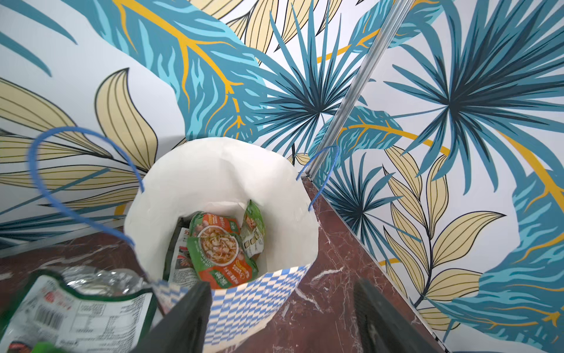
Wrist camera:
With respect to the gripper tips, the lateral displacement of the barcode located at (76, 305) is 259 mm left.
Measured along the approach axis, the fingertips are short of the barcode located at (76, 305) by 91 mm.
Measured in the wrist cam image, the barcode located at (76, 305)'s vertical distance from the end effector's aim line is 161 mm down.
